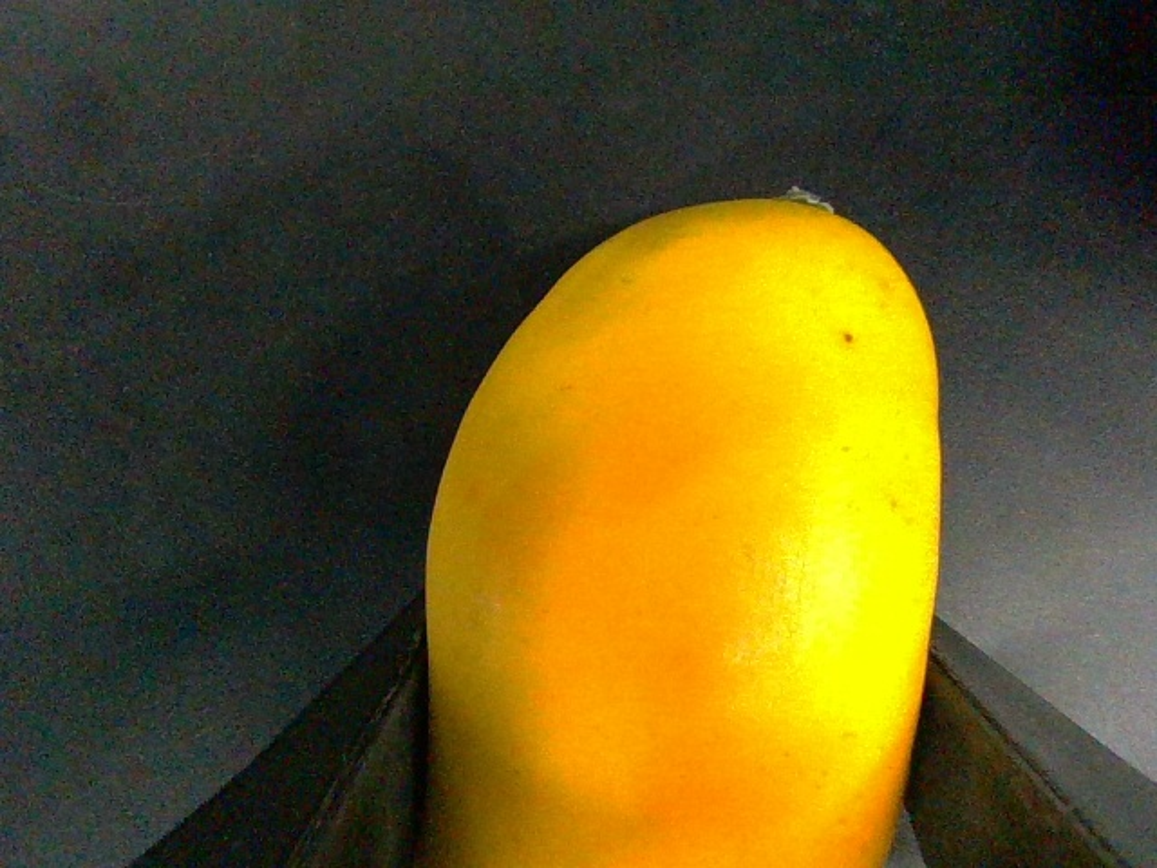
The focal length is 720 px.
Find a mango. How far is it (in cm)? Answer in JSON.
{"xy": [696, 563], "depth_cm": 6.6}
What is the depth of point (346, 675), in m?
0.074
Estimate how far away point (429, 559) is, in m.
0.081
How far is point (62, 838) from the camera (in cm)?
12.4
